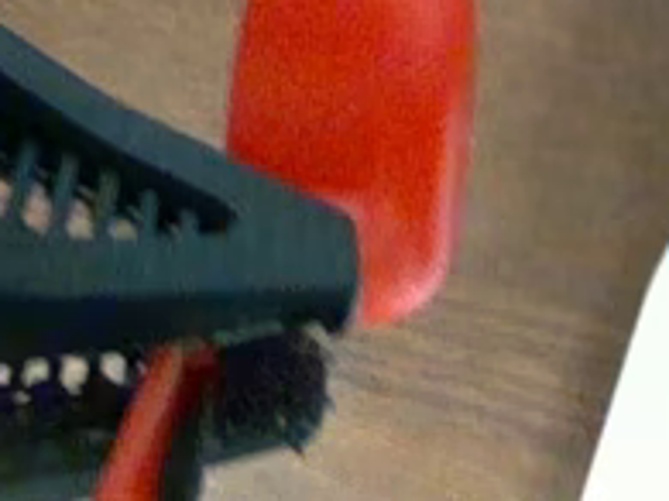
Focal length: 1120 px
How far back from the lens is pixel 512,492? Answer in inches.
Roughly 12.7 inches.

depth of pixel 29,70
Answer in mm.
Around 127 millimeters.

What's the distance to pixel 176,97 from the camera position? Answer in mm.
About 373 millimeters.

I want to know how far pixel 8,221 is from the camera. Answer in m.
Looks like 0.119 meters.

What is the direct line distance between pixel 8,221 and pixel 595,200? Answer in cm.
Just about 23.3 centimeters.

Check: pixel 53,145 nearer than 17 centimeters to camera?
yes

